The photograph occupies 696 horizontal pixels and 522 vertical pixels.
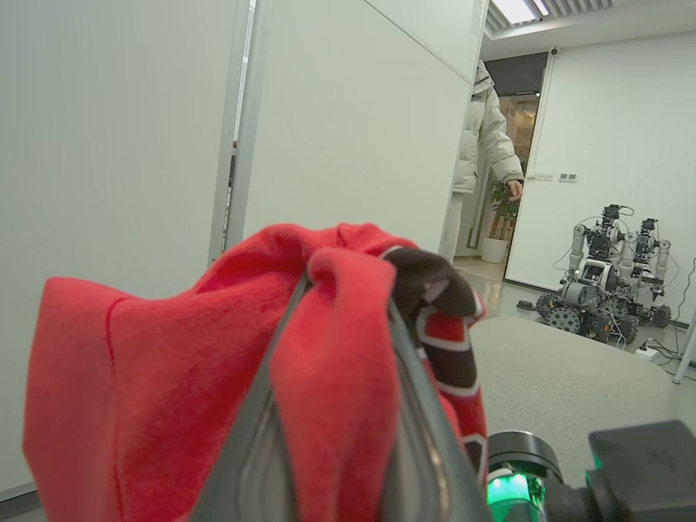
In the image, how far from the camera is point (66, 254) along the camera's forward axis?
0.577 m

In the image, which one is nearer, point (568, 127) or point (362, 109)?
point (362, 109)

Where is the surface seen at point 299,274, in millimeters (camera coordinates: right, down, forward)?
(-12, 3, 89)

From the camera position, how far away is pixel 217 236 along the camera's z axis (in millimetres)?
787

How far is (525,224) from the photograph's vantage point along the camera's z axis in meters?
3.955

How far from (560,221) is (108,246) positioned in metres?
4.107

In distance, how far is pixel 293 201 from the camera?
91.7 cm

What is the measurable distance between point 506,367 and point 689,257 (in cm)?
345.3

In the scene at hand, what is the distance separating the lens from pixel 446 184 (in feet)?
4.796

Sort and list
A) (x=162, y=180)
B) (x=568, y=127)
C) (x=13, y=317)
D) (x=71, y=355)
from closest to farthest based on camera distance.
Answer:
(x=71, y=355), (x=13, y=317), (x=162, y=180), (x=568, y=127)

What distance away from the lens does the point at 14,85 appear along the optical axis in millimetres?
472

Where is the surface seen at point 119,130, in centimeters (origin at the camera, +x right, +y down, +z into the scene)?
(-40.5, -23.1, 59.3)

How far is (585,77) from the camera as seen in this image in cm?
359.4

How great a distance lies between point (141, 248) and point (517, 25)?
173.23 inches

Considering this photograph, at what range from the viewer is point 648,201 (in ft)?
10.701

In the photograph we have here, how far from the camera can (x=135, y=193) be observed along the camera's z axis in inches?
25.15

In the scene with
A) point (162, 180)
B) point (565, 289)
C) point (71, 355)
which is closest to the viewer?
point (71, 355)

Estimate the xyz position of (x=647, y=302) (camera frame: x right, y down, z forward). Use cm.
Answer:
(256.3, 35.7, 307.7)

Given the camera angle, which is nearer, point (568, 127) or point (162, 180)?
point (162, 180)

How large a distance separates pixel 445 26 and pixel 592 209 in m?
3.134

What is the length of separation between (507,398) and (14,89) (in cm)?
94.5

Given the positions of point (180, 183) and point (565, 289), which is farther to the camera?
point (565, 289)

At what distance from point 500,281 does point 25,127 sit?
4119 mm
